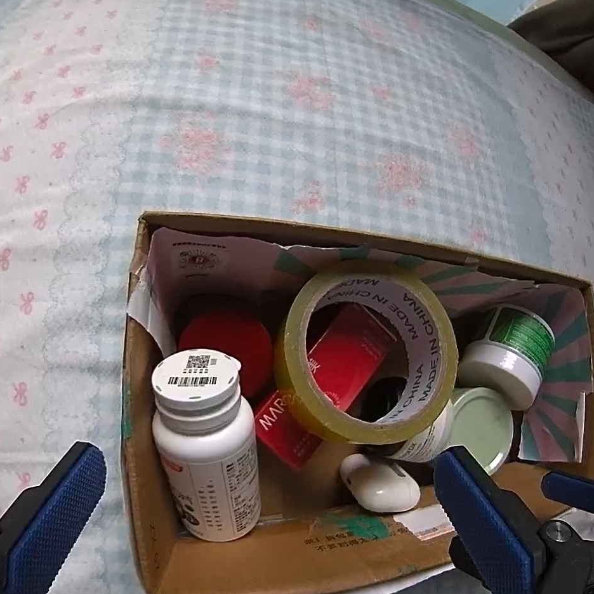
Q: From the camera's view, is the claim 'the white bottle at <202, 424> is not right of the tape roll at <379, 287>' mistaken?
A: No.
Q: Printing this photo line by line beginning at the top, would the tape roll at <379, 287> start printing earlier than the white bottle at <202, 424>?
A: Yes.
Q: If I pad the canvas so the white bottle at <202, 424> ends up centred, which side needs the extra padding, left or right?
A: Left.
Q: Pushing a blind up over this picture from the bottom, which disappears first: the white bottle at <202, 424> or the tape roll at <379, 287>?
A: The white bottle.
